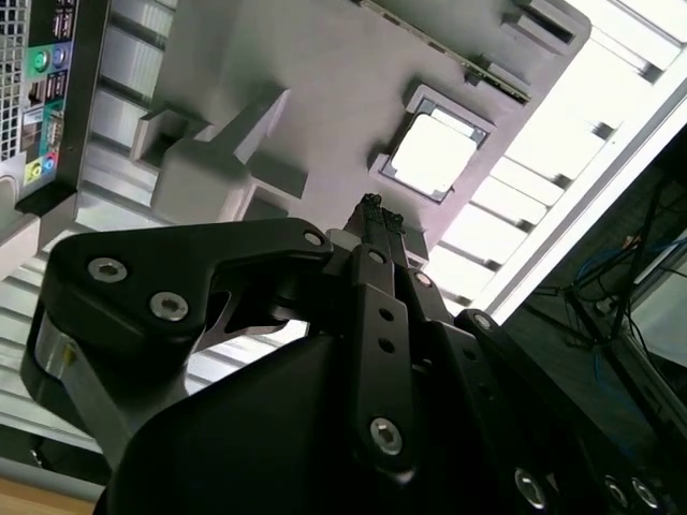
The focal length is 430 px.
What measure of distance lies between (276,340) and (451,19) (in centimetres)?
28.3

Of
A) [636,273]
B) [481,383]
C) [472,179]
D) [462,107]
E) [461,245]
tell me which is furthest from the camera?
[636,273]

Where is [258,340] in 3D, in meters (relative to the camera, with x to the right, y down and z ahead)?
(-0.075, 0.077, 0.385)

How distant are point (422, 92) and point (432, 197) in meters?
0.07

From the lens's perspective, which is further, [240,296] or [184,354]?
[240,296]

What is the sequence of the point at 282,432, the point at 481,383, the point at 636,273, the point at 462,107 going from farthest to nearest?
the point at 636,273 → the point at 462,107 → the point at 481,383 → the point at 282,432

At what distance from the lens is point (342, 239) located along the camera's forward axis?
5.28 inches

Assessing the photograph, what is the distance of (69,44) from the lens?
24.0cm

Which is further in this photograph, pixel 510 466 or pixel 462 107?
pixel 462 107

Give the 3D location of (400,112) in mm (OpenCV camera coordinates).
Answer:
(37, -90, 268)

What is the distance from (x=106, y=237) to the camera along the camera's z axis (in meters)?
0.08

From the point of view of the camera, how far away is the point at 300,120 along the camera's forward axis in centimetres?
27.4

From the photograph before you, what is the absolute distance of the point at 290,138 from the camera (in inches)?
11.03

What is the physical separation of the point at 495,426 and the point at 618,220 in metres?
1.35

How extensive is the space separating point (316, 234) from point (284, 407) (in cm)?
5.9

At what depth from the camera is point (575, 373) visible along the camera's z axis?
1530mm

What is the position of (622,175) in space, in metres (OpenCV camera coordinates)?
(0.194, -0.055, 0.291)

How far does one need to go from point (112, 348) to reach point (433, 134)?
0.755 feet

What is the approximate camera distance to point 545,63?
0.818ft

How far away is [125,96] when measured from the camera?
27.7 centimetres

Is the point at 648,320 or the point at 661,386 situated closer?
the point at 661,386

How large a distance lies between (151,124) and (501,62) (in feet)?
0.69

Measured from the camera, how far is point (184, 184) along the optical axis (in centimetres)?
14.9
